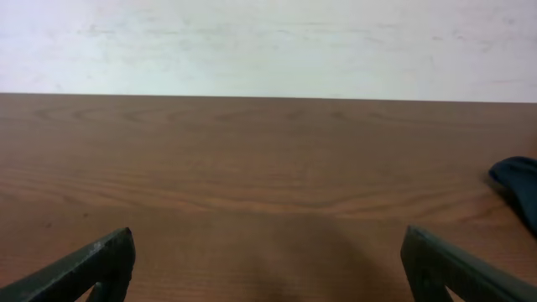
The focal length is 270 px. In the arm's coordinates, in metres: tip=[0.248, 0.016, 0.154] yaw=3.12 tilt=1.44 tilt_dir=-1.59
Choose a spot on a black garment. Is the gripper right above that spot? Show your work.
Black garment: pixel (513, 172)
Where the gripper would land: below the image
Offset right in the image ≈ 0.295 m
Offset up in the image ≈ 0.203 m
Image right, in the arm's axes = (cos(yaw), sin(yaw)) = (cos(3.12), sin(3.12)) = (-1.000, 0.022)
Image up, in the arm's axes = (-sin(yaw), cos(yaw)) = (-0.022, -1.000)
Move = offset right × image right + offset up × image up = 0.295 × (-1.000, 0.022) + 0.203 × (-0.022, -1.000) = (-0.299, -0.197) m
New position = tip + move = (0.248, 0.016) + (-0.299, -0.197) = (-0.051, -0.181) m
Distance to move = √((-0.299)² + (-0.197)²) = 0.358 m
Lined up (within 0.02 m)? 0.358 ≥ 0.02, so no
